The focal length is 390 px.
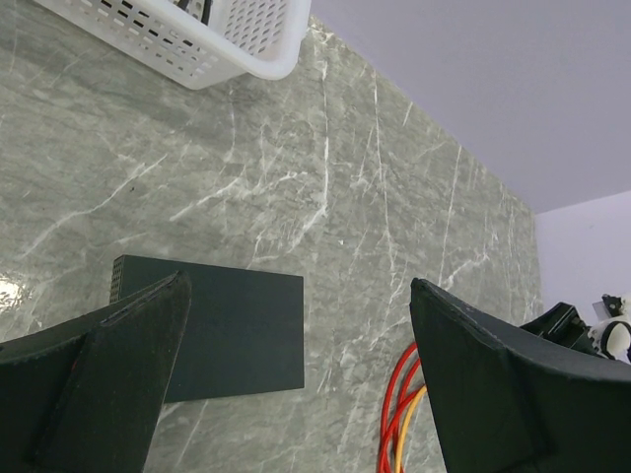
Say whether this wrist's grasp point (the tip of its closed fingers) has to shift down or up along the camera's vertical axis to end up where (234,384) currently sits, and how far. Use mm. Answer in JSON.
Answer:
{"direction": "down", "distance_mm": 94}

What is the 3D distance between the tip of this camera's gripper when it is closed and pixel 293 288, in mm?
204

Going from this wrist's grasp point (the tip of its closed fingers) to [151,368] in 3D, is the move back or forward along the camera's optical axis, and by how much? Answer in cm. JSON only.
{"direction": "back", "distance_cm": 3.3}

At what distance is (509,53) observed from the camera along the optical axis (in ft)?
1.734

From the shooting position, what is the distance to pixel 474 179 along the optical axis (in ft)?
2.345

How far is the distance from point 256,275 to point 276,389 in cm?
9.7

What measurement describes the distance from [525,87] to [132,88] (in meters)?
0.547

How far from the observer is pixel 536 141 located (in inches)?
26.92

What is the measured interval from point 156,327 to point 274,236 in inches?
10.43

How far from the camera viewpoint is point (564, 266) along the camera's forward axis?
834mm

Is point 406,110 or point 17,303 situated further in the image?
point 406,110

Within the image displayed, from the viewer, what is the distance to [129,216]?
0.295 meters

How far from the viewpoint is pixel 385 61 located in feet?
1.836

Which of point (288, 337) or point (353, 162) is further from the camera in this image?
point (353, 162)

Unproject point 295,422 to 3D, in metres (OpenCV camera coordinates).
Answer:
(-0.017, 0.168, 0.353)

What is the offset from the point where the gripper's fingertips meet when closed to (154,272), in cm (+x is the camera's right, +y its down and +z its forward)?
(-10.7, 0.6, 12.3)

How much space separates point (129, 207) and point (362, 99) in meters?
0.358

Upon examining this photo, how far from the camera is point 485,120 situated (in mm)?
650

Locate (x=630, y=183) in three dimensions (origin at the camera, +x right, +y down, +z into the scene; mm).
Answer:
(640, -112, 772)

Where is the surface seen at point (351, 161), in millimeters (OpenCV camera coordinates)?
(47, -98, 487)

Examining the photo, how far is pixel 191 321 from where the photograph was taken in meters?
0.283

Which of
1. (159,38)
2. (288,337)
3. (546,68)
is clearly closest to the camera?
(159,38)

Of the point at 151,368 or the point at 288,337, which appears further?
the point at 288,337

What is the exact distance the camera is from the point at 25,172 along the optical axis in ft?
0.840

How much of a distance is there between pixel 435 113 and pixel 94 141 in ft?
1.754

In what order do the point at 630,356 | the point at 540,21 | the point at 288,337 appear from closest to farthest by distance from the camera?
the point at 288,337
the point at 630,356
the point at 540,21

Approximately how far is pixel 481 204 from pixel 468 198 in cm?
5.0
